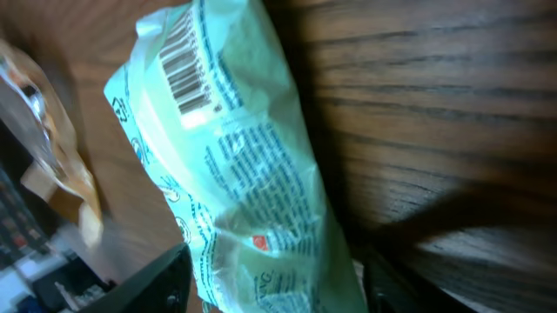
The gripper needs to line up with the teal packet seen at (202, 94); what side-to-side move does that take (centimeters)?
Left by 1.8 cm
